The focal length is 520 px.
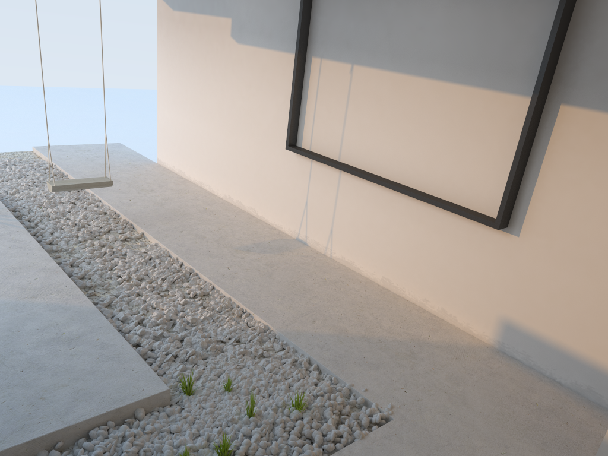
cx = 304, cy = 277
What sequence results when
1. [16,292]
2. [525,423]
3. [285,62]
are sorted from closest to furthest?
[525,423], [16,292], [285,62]

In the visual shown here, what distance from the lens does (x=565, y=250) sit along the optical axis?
112 inches

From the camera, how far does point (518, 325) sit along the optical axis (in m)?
3.15

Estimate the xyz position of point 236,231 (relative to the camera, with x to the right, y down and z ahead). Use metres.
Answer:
(-0.59, -0.40, 4.55)

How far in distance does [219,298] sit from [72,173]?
2994 mm

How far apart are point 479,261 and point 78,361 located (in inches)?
92.8

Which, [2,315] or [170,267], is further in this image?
[170,267]

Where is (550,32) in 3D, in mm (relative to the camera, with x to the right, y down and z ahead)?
(1251, -1243, 2664)

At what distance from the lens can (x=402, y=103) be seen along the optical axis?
3.42m

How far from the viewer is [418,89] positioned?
131 inches

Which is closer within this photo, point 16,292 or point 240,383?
point 240,383

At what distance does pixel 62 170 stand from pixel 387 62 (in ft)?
12.5

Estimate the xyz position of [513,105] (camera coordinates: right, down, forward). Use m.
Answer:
(1.15, -0.94, 2.88)

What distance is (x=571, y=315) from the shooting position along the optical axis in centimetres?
289

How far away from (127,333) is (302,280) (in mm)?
1369

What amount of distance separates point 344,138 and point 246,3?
5.29 ft

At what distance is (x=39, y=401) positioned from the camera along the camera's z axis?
2.30m

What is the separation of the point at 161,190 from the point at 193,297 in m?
2.21

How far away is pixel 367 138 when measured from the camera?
3.71 metres

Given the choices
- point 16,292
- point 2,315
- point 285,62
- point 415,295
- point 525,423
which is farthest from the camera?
point 285,62

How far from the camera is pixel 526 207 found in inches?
117

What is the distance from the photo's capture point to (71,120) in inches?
438

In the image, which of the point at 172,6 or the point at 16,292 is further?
the point at 172,6
